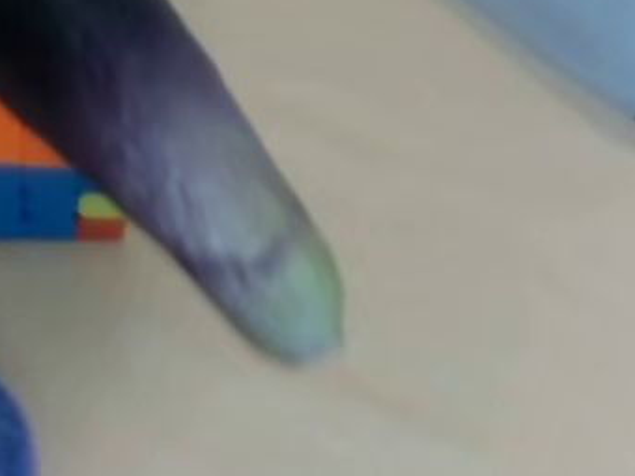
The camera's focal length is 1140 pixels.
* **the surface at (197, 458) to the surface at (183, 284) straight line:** 6.7 centimeters
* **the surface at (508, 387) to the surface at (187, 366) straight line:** 12.6 centimeters
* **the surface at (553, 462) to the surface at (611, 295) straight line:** 8.0 centimeters
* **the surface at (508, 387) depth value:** 44.3 centimeters
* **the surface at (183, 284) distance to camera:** 42.5 centimeters
